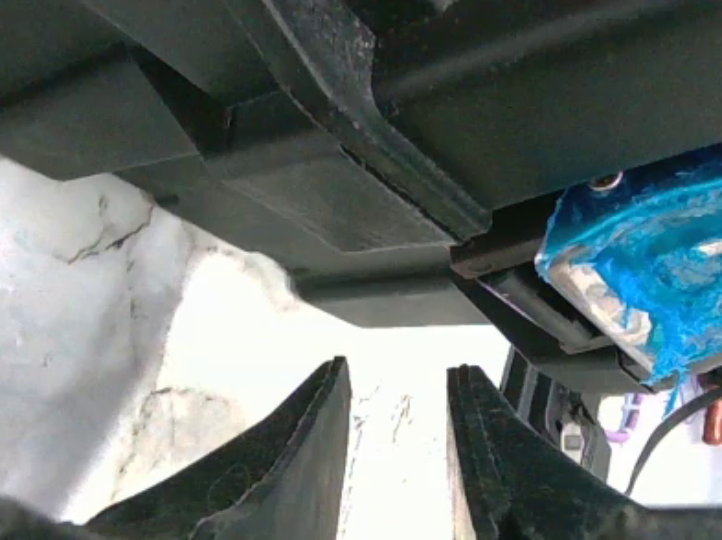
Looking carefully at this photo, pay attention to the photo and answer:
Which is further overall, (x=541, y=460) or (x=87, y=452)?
(x=87, y=452)

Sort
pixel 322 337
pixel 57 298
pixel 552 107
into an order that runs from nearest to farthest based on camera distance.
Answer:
1. pixel 552 107
2. pixel 57 298
3. pixel 322 337

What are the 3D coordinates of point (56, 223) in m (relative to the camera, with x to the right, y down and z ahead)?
(-0.068, -0.010, 0.168)

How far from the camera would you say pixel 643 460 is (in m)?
0.511

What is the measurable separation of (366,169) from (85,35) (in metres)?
0.062

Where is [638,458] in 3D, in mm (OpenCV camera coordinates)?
(202, 137, 503)

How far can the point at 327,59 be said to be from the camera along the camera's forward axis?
74 millimetres

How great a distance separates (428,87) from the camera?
0.076 metres

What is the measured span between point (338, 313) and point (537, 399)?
0.576 feet

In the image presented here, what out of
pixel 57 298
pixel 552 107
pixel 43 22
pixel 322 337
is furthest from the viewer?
pixel 322 337

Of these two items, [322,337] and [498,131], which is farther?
[322,337]

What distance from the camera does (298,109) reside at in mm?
83

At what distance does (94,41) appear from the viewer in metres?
0.120

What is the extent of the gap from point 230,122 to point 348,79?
0.072ft

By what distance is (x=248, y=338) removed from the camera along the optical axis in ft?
0.696

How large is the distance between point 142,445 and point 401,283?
0.256 feet

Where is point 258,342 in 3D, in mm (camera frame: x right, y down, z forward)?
(-30, 21, 215)

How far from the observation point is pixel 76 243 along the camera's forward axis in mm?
172

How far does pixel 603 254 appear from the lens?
0.314 feet

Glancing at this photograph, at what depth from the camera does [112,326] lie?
0.176 metres

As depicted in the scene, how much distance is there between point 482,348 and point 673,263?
23.9cm

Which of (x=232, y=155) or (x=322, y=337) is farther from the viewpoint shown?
(x=322, y=337)

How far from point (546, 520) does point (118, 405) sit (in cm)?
13.0
